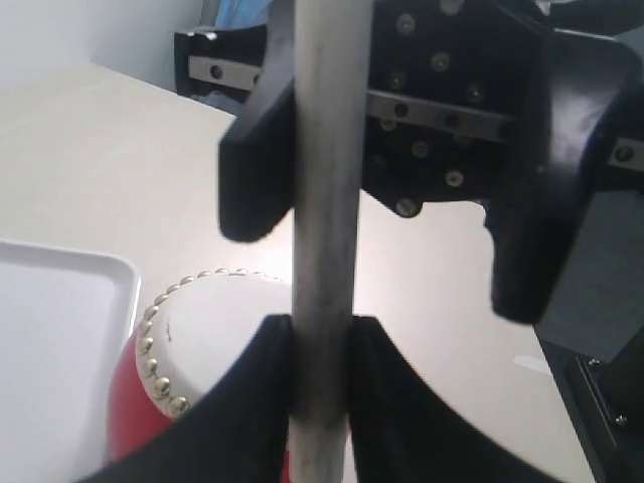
Prompt: distance from camera to the drumstick at column 324, row 181?
Response: 93 mm, roughly.

Prompt: Along the viewing direction, how far away is the tray at column 60, row 333?
Response: Somewhere near 359 mm.

Prompt: i need the depth for point column 249, row 465
Response: 61 mm, roughly.

